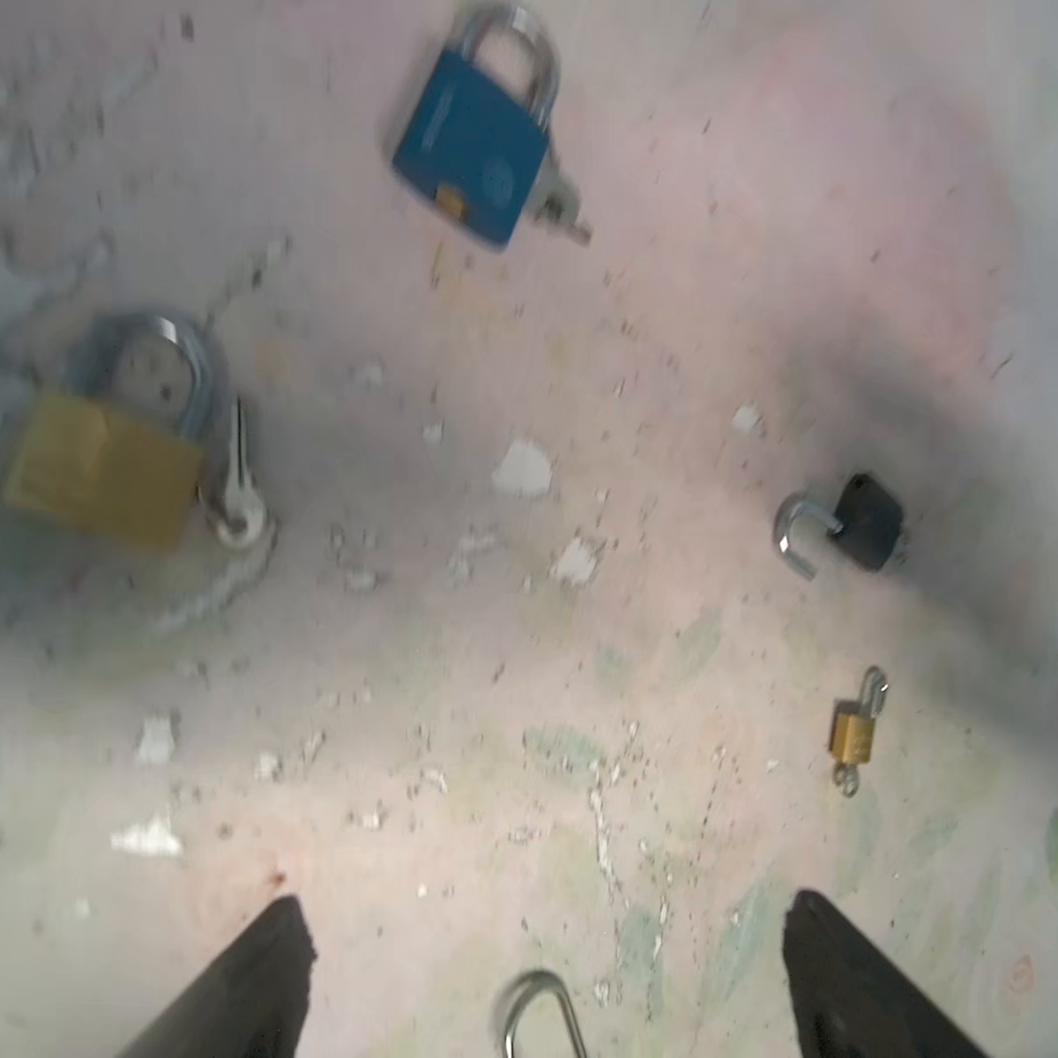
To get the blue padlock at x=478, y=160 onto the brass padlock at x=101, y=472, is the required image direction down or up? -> down
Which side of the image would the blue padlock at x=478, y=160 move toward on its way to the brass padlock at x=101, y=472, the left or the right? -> left
